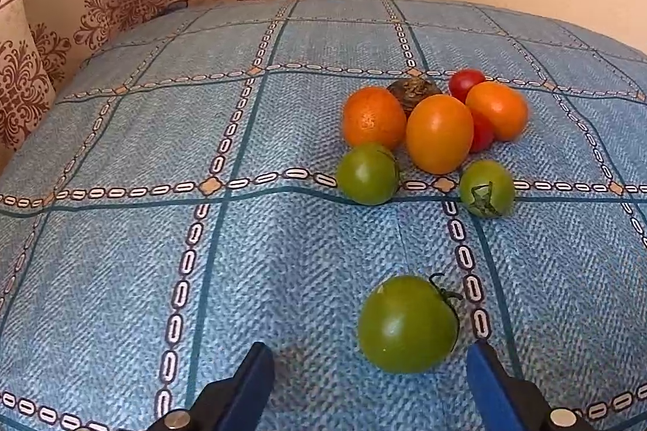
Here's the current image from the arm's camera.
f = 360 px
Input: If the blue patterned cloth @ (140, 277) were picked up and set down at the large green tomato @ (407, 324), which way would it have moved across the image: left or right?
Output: right
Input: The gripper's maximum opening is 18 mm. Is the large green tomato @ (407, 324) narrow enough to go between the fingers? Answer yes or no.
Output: No.
